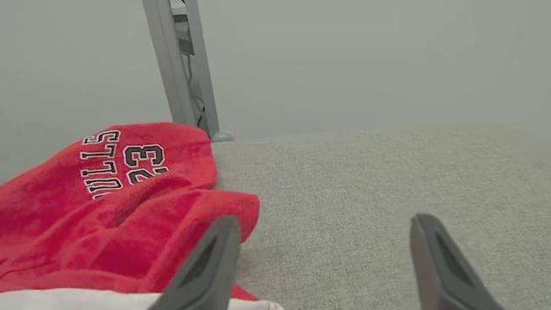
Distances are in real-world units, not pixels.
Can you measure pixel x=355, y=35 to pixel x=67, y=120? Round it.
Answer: 47 centimeters
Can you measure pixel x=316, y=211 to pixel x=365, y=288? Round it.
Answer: 8 centimeters
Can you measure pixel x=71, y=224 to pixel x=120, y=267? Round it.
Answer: 7 centimeters
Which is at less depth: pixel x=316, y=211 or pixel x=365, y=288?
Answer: pixel x=365, y=288
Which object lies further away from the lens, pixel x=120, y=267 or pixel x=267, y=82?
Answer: pixel x=267, y=82
